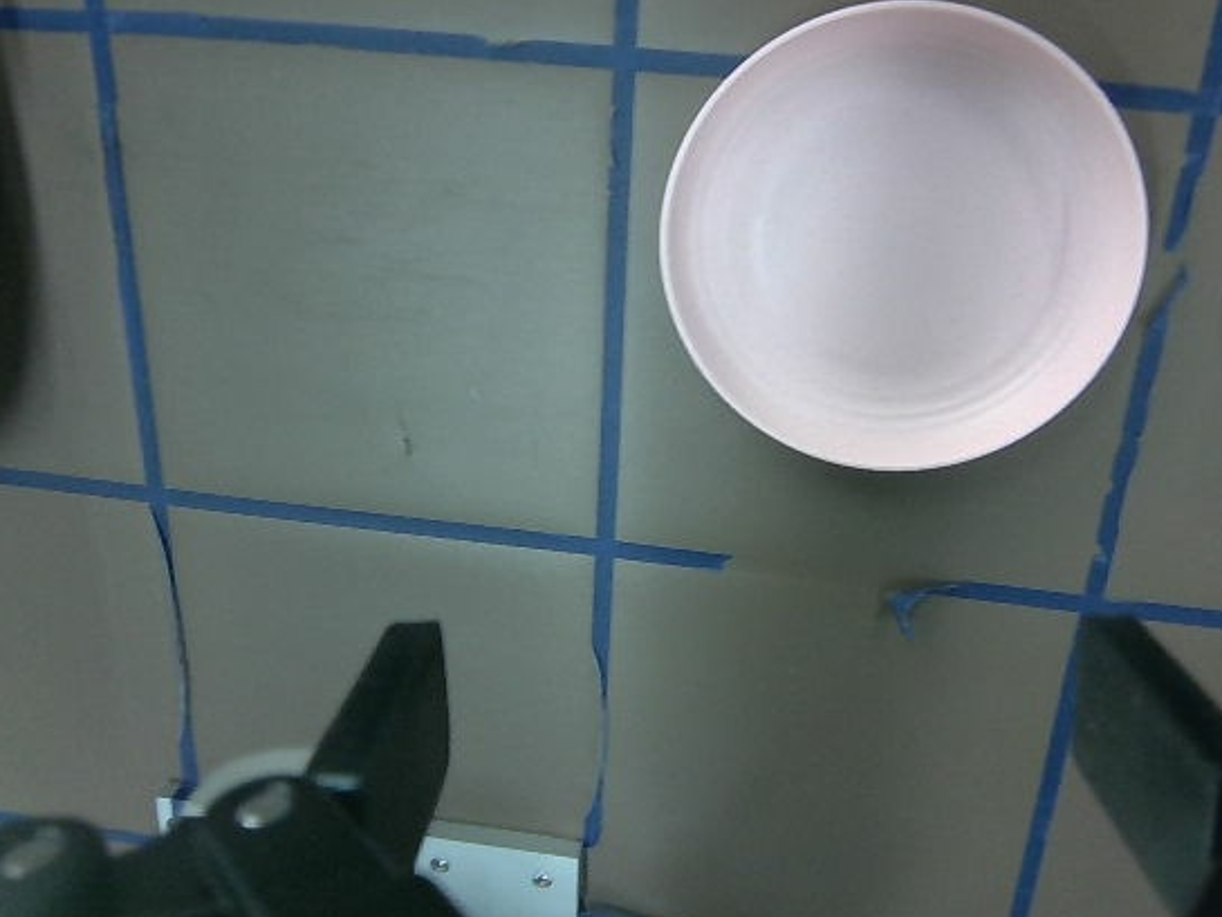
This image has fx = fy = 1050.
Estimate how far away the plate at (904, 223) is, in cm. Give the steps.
Real size ~ 19.5 cm
Edges: (662, 235), (1146, 235)
Size in pixels = 1146 - 662 = 484 px
Distance from the camera = focal length * real size / size in pixels = 1050 * 19.5 / 484 = 42.3 cm
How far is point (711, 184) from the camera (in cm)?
44.5
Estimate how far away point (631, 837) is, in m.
0.587
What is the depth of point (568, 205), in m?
0.470
